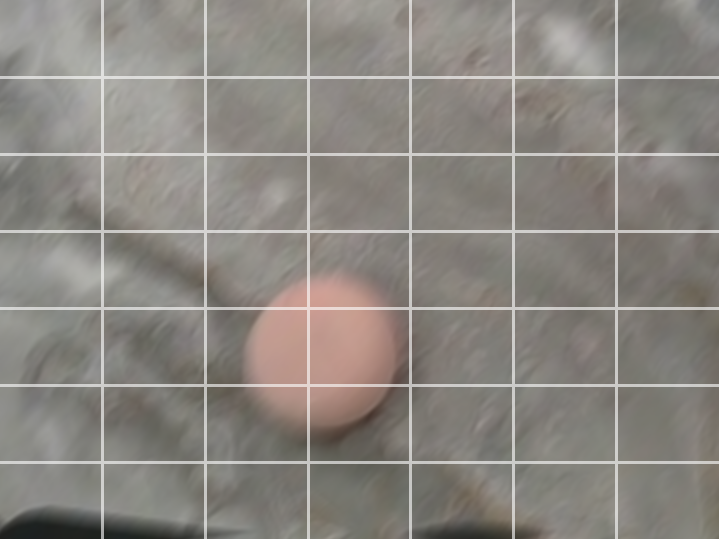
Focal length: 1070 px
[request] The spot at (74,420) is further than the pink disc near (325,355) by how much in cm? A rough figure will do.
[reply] 5
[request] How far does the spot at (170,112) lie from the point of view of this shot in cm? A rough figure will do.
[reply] 42
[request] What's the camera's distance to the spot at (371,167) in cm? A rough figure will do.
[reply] 37
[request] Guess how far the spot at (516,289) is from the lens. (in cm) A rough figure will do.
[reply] 33
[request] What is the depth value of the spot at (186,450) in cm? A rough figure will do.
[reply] 35
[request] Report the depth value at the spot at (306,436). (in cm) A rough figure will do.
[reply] 34
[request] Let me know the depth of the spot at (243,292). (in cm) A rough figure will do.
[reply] 37
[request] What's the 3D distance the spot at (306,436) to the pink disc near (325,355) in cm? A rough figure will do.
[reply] 3
